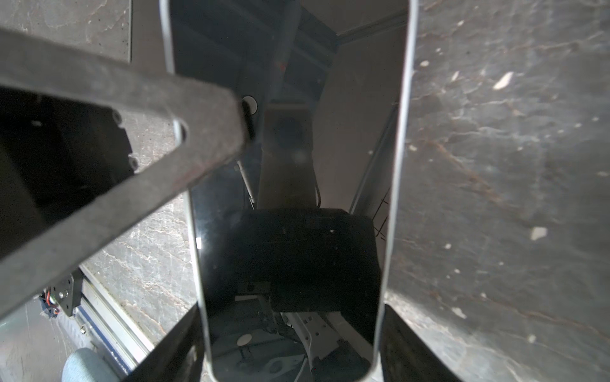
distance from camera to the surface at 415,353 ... 0.06 m
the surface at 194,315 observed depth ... 0.08 m
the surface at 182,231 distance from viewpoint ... 0.19 m
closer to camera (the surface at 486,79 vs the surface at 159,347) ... The surface at 159,347
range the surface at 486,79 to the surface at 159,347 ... 0.16 m
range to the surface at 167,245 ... 0.20 m
